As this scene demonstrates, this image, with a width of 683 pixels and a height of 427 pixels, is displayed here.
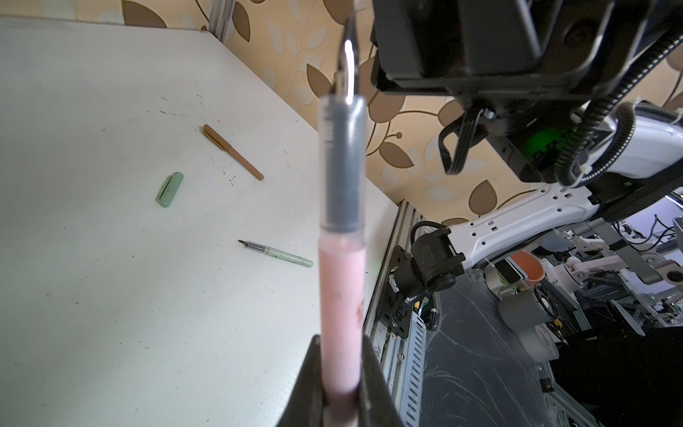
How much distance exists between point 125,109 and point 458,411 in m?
0.721

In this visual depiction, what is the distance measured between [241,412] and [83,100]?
1.492ft

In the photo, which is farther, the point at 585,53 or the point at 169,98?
the point at 169,98

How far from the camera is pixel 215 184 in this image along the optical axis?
1.289 feet

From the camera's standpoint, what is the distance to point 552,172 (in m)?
0.177

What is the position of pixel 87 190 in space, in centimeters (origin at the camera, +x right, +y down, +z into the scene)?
(-30.8, -2.6, 28.8)

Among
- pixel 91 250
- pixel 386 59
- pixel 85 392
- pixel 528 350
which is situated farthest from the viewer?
pixel 528 350

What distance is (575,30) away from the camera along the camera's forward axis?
2.90 inches

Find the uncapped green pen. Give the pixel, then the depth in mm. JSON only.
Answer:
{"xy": [281, 254], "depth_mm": 384}

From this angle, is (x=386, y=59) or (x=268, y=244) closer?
(x=386, y=59)

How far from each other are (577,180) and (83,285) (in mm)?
454

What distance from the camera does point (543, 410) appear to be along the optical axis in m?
0.540

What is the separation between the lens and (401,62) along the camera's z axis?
100mm

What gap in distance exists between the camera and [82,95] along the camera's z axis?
0.352 m

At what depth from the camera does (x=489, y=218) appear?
0.386 m

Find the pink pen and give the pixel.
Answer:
(342, 314)

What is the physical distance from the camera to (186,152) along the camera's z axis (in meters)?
0.397

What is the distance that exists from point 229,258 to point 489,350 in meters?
0.594

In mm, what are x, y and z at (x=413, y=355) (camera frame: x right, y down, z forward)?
(128, 236, 420)

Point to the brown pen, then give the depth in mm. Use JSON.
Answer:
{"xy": [233, 151], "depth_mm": 445}

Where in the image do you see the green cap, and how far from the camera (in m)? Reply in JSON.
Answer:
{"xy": [170, 189], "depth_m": 0.336}
